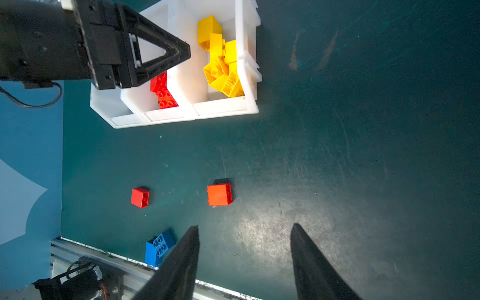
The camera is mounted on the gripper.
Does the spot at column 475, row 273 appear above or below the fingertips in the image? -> below
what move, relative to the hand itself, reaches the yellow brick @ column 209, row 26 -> 1.9 inches to the left, then 4.7 inches up, then 10.7 inches forward
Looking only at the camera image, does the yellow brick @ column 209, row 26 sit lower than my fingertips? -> no
